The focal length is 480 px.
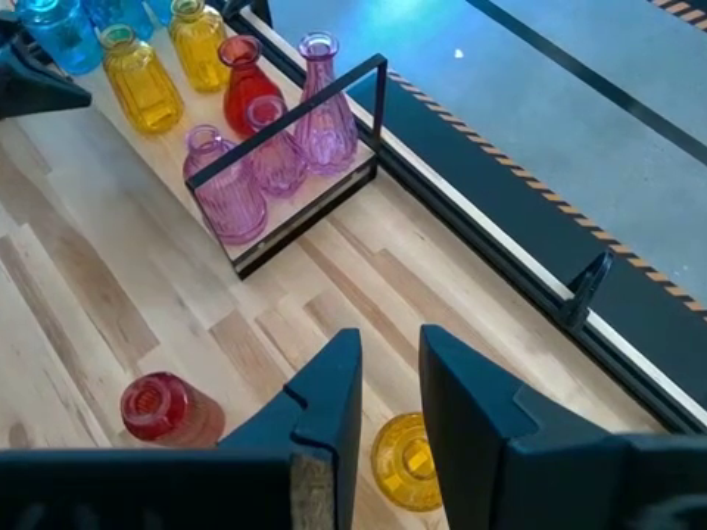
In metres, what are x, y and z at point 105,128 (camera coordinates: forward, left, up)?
(0.604, 0.318, 0.174)

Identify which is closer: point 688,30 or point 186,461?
point 186,461

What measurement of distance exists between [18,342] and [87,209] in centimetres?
16.4

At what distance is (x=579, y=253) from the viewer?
1.458 m

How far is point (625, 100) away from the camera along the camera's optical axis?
5.713ft

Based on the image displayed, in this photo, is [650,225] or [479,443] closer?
[479,443]

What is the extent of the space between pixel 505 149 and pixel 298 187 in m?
1.322

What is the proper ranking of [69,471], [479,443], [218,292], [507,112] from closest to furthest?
[69,471]
[479,443]
[218,292]
[507,112]

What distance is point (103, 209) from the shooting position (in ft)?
1.818

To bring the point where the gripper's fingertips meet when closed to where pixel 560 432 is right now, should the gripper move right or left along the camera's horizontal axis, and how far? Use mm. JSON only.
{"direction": "right", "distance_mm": 18}

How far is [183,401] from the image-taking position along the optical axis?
35.3 centimetres

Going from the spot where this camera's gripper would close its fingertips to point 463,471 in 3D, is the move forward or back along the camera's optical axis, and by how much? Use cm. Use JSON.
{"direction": "back", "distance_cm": 3.3}

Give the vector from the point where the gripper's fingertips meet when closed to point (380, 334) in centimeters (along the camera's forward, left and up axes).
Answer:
(38.4, -1.9, -5.3)

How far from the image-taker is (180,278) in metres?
0.518

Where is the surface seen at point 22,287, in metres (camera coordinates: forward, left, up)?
(0.512, 0.361, -0.025)

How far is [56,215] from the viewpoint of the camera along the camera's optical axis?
55.1cm

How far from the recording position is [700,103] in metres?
1.733

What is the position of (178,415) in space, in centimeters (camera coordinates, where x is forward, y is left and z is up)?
(34.8, 12.8, -11.1)

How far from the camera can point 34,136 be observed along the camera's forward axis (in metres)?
0.600

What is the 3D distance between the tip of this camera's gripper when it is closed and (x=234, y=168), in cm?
33.2

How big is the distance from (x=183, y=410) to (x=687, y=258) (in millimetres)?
1609

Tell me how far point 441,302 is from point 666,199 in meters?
1.424

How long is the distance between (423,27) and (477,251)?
168.1 cm

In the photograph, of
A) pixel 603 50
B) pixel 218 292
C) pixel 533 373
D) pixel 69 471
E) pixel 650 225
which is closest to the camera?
pixel 69 471

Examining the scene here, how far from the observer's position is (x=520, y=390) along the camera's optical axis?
0.073 metres

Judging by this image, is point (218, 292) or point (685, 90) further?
point (685, 90)

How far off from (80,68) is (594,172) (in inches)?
60.50
